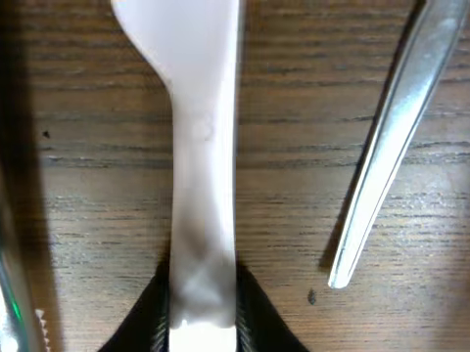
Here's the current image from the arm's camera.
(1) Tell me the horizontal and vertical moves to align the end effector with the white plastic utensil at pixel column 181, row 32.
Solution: 0 inches left; 3 inches up
